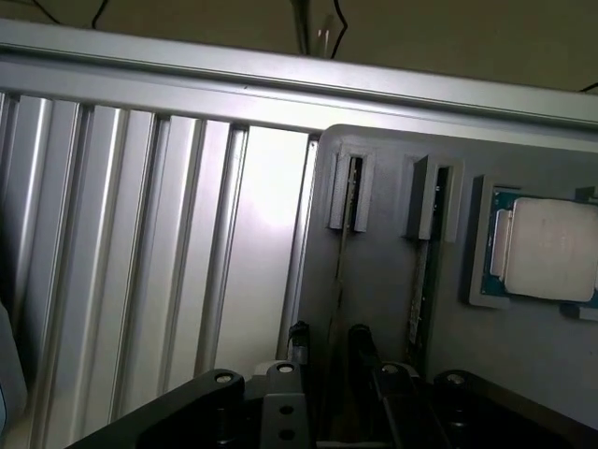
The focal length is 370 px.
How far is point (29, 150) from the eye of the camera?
0.18 meters

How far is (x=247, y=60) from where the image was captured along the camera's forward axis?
0.18 m

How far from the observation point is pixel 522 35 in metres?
1.00

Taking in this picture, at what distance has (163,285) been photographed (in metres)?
0.18

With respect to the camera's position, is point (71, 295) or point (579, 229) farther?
point (71, 295)

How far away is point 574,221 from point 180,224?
0.581ft

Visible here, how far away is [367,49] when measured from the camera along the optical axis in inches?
39.96

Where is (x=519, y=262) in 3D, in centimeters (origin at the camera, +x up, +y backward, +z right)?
(-1.4, -15.6, 9.5)

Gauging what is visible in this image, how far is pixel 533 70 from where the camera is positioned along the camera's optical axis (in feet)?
3.29

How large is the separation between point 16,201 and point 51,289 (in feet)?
0.16

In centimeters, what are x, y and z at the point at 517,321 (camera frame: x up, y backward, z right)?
(-4.3, -16.8, 10.1)

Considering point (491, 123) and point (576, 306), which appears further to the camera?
point (491, 123)

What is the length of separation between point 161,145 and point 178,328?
91 mm

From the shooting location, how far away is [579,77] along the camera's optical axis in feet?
3.27

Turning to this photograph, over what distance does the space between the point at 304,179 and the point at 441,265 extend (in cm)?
7.4

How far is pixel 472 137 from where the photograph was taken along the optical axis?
176 mm
